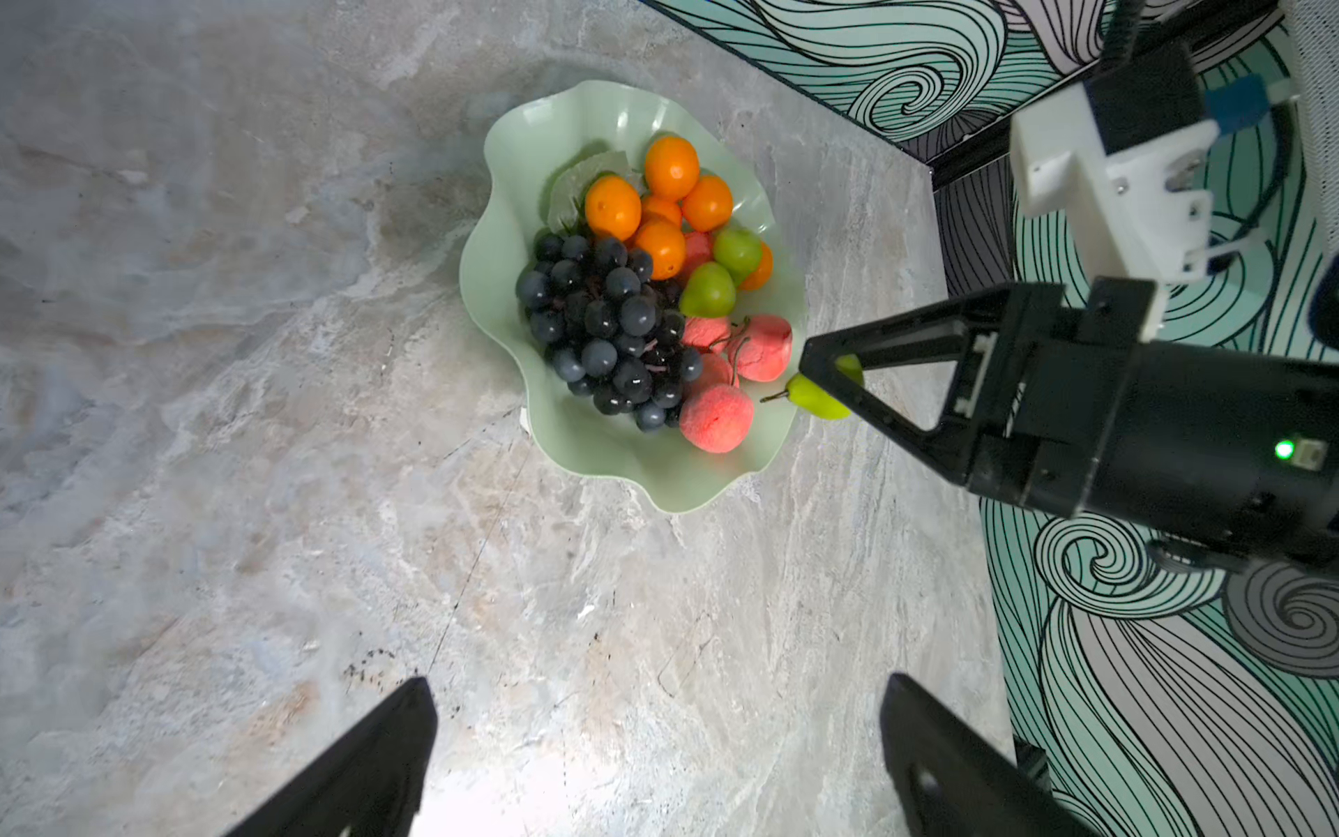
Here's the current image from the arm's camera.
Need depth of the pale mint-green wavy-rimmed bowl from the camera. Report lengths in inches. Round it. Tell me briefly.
Somewhere near 10 inches.
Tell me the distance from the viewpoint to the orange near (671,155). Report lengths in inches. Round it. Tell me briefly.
That's 11 inches.
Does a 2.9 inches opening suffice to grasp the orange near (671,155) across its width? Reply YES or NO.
YES.
